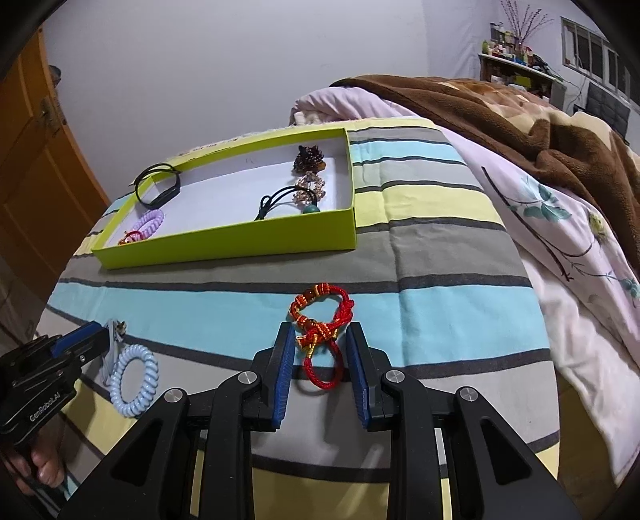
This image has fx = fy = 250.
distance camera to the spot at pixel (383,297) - 13.6 cm.
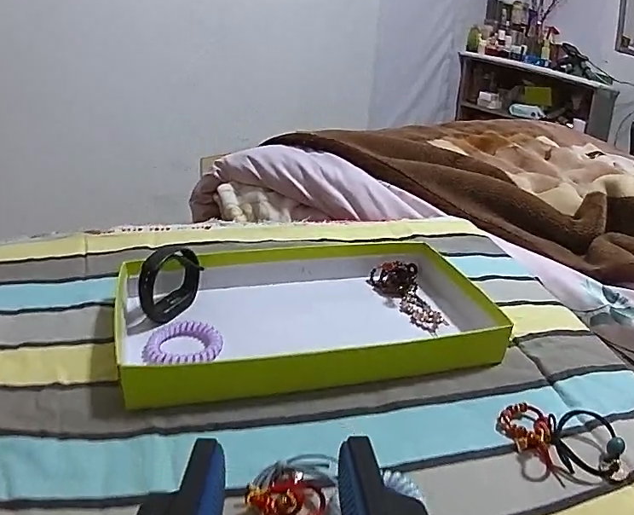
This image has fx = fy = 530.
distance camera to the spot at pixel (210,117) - 156.2 cm.
